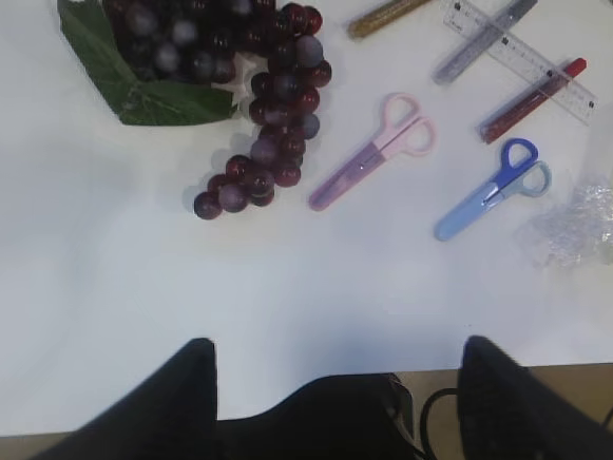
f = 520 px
Query: Pulling a blind down over this picture from the top, which disappears first: the grape at x=206, y=206 or the green leaf at x=156, y=102?
Result: The green leaf
Query: Which edge of the photo, right or left, is the green leaf at x=156, y=102 farther from?
Result: Right
Query: If this photo were rotated 90 degrees clockwise, would the green leaf at x=156, y=102 end up nearer the top or bottom?
Result: Top
Query: If the gripper pushed the grape at x=206, y=206 sideways away from itself, which way would the grape at x=206, y=206 slide, right or left, from the camera's view?
Result: Left
Query: Using clock directions with 12 straight ahead, is the grape at x=206, y=206 nearer 9 o'clock or 3 o'clock for someone in front of the camera facing it?
Result: 3 o'clock
